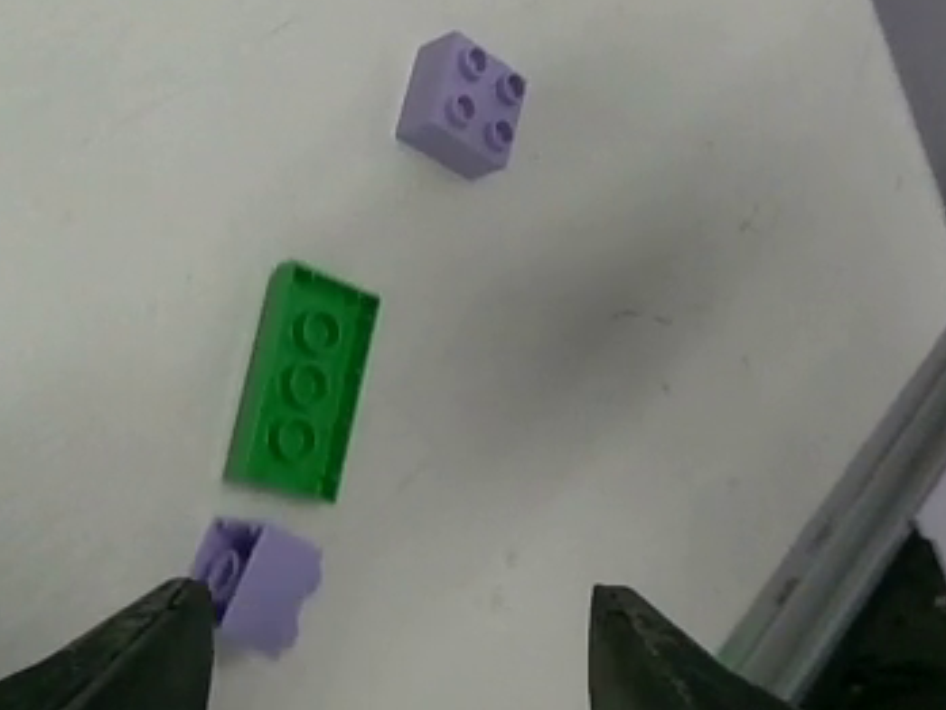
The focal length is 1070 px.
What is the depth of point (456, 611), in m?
0.35
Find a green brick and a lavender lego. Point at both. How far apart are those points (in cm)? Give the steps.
Green brick: pixel (313, 334), depth ~ 30.9 cm
Lavender lego: pixel (464, 96), depth ~ 32.1 cm
Offset across the image ~ 8.6 cm
Depth offset = 32.1 - 30.9 = 1.2 cm
Distance = sqrt(offset across the image**2 + depth offset**2) = sqrt(8.6**2 + 1.2**2) = 8.7 cm
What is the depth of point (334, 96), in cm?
31.9
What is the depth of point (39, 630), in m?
0.27
